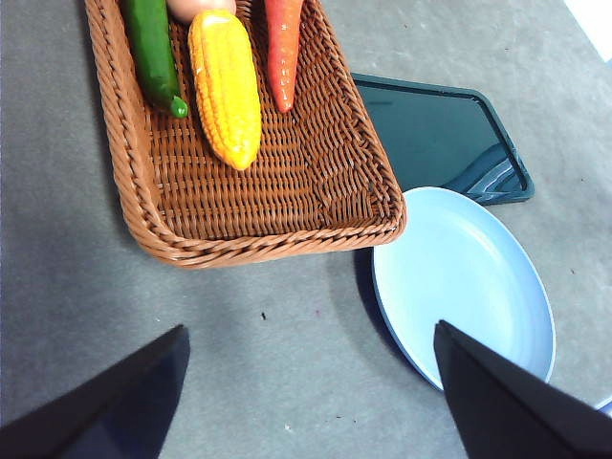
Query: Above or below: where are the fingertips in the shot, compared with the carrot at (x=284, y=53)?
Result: Below
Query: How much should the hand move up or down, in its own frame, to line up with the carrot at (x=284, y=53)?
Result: 83 millimetres up
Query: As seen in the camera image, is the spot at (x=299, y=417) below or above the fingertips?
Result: Below
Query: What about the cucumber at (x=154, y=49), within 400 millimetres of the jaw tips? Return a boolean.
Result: True
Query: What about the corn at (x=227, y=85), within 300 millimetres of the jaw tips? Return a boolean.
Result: True
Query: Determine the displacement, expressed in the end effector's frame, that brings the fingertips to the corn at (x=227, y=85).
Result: 62 millimetres left, then 59 millimetres up, then 217 millimetres forward
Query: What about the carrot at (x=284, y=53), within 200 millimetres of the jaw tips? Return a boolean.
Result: False
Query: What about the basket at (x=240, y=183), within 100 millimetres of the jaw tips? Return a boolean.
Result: False
